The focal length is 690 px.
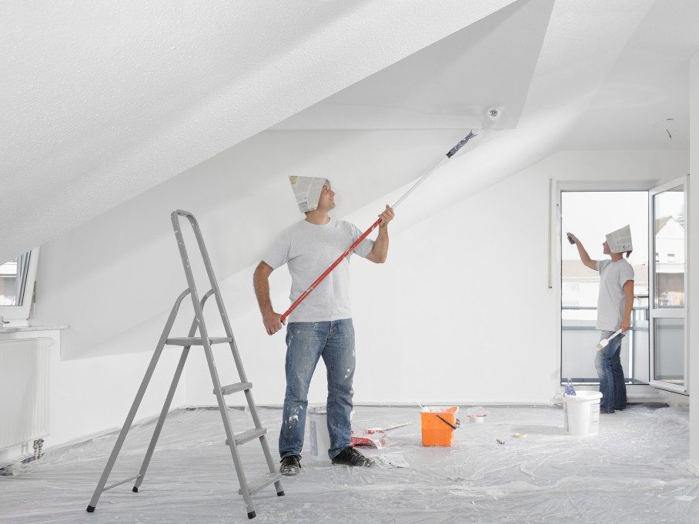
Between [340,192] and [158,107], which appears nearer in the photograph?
[158,107]

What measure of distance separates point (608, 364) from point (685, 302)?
2.44 feet

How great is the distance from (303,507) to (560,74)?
90.0 inches

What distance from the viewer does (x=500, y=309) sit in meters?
5.75

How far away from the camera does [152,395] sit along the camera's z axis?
506cm

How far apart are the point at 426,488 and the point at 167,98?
1.95m

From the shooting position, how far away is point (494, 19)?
255cm

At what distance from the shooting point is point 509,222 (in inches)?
227

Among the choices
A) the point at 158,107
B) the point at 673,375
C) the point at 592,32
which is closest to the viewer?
the point at 158,107

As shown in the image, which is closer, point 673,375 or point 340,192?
point 340,192

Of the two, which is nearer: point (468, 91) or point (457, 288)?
point (468, 91)

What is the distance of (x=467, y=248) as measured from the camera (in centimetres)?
577

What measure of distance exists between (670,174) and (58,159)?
513 centimetres

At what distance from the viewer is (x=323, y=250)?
334 centimetres

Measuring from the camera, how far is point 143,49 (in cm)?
158

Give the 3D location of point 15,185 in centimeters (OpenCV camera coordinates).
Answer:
(-98, -22, 203)

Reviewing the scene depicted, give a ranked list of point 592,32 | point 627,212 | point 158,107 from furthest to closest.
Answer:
point 627,212 → point 592,32 → point 158,107

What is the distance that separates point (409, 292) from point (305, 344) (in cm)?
263

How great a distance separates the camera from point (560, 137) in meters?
5.06

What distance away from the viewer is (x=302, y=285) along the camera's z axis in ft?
11.0

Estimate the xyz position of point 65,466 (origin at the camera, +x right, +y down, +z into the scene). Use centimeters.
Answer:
(-140, 101, 344)

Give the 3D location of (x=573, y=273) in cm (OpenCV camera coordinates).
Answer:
(505, 26, 1554)

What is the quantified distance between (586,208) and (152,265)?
21.4 ft
